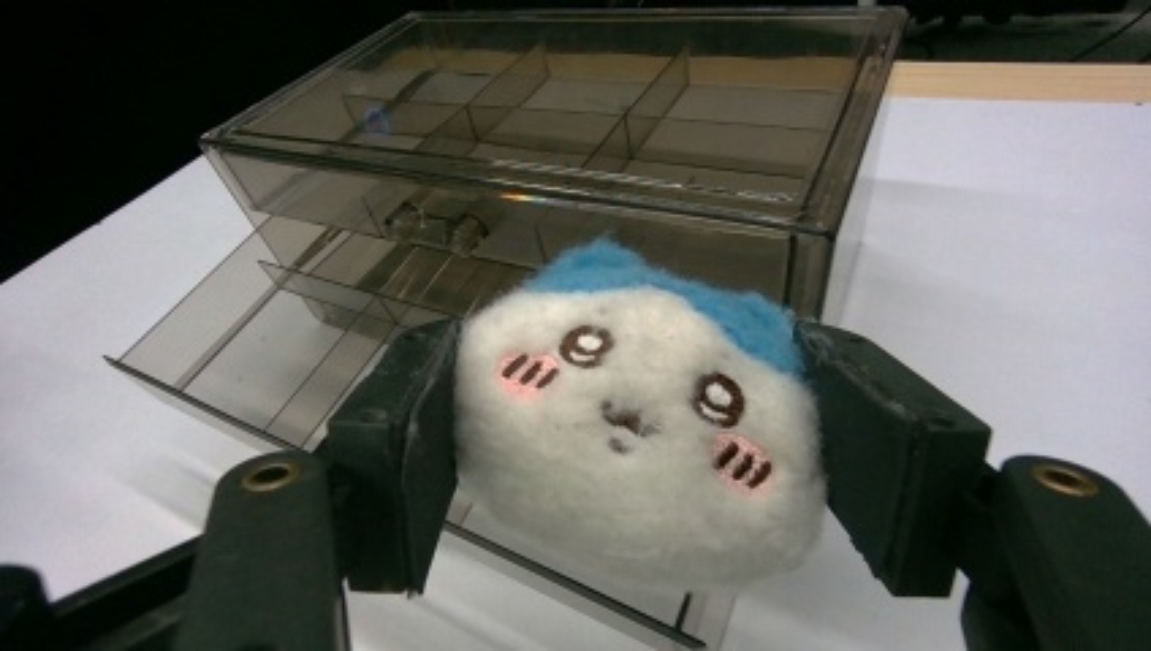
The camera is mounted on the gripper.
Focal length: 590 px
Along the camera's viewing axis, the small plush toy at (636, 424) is 3 in out.
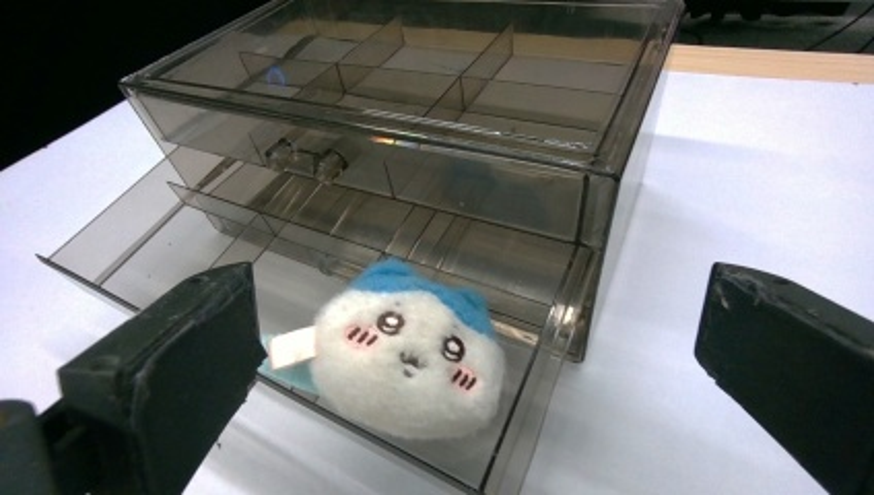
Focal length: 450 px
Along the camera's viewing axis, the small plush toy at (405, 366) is 5 in out.
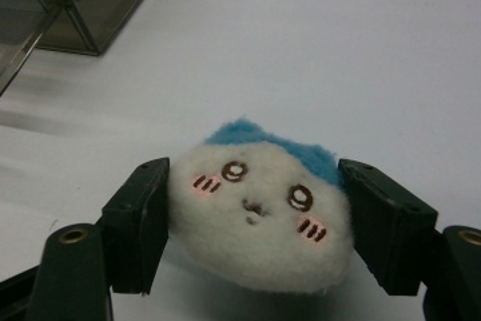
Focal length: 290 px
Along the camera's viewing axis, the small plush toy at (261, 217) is 3 in out.
